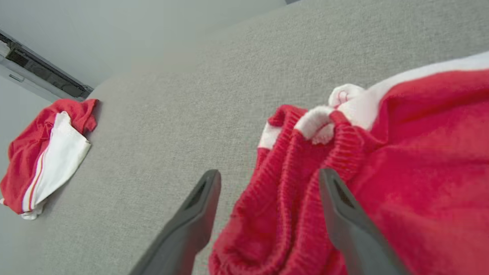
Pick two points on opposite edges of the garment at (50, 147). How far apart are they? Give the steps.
Physical span ≈ 21.1 cm
Endpoints: (3, 204), (91, 99)
Span in the image = sqrt((91 - 3)^2 + (204 - 99)^2) = 137 px
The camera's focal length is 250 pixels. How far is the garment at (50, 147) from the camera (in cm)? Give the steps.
Depth = focal length * physical span / span in the image = 250 * 21.1 / 137 = 38.5 cm
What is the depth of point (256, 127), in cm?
21.5
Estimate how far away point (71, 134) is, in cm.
38.6
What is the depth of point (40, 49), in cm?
93.2
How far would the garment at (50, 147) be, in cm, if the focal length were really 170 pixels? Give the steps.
Depth = focal length * physical span / span in the image = 170 * 21.1 / 137 = 26.2 cm
